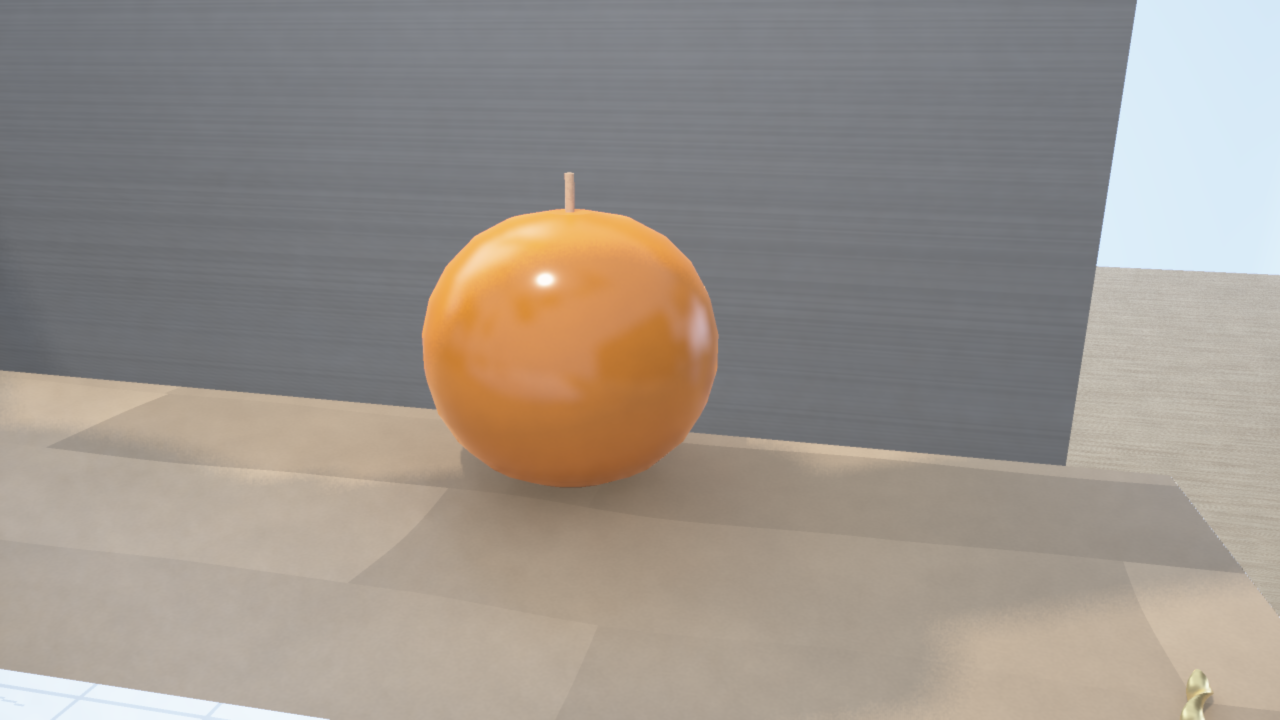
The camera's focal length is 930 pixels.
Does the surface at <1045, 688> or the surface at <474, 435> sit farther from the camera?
The surface at <474, 435>.

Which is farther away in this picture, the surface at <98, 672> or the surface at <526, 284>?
The surface at <526, 284>.

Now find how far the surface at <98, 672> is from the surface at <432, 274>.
32.5 cm.

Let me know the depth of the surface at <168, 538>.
22.9 cm.

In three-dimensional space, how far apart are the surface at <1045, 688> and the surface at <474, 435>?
13.9 cm.

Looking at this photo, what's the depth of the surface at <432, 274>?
48.5 cm.

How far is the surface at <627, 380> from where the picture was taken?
22.3 cm.

